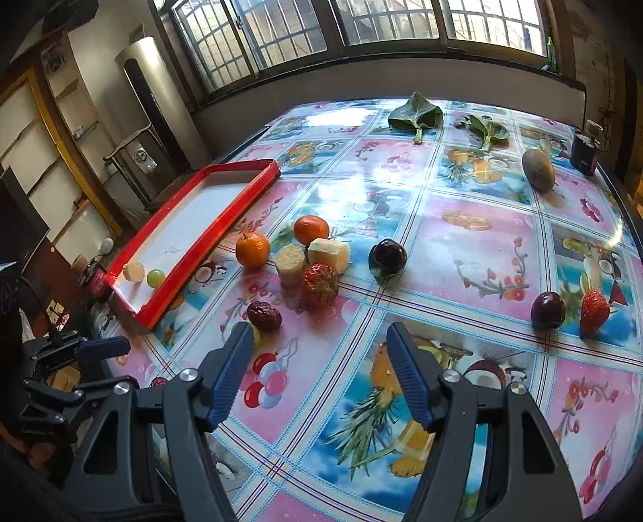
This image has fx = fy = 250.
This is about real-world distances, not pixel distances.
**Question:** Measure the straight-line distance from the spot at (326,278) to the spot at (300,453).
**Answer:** 12.4 cm

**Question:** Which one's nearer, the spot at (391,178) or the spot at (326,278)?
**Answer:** the spot at (326,278)

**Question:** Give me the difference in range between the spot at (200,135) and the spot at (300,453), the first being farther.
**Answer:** 168.0 cm

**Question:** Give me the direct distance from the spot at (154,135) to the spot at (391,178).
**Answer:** 185.8 cm

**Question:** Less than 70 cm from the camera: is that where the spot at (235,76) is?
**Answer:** nope

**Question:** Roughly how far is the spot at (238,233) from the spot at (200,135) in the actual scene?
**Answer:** 209.6 cm

